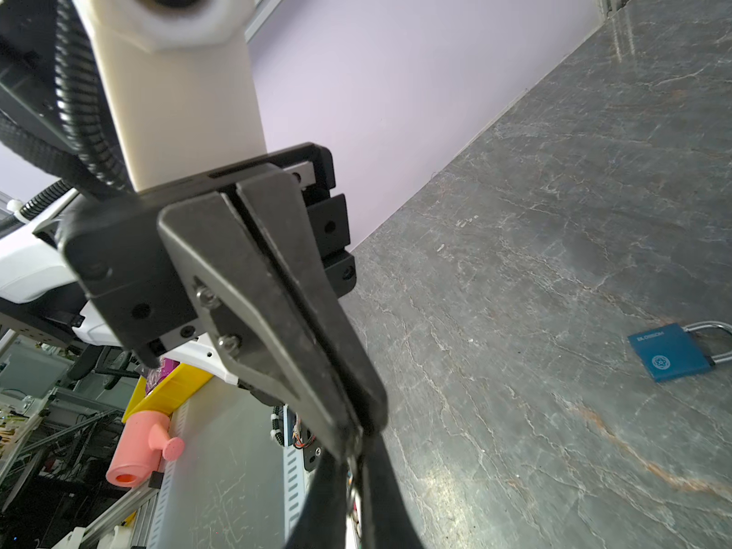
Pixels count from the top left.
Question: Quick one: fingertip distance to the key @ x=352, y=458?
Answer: I estimate 2.7 centimeters.

